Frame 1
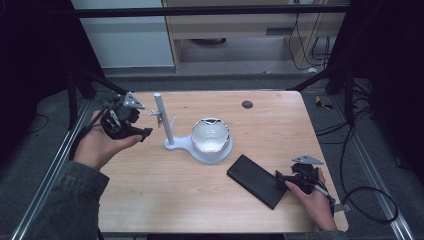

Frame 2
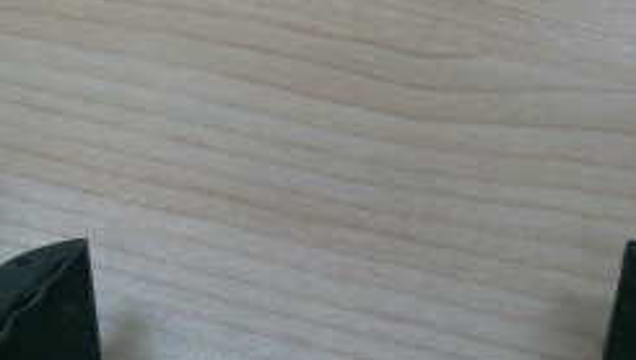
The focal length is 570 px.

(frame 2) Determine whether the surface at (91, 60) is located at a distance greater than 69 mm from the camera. Yep
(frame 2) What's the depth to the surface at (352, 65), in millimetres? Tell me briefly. Roughly 131 mm from the viewpoint.
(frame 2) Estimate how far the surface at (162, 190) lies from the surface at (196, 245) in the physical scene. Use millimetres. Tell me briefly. 14 mm
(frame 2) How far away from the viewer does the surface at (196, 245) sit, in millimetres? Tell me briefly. Roughly 106 mm.
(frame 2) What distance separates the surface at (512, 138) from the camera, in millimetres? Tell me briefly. The camera is 121 mm from the surface at (512, 138).
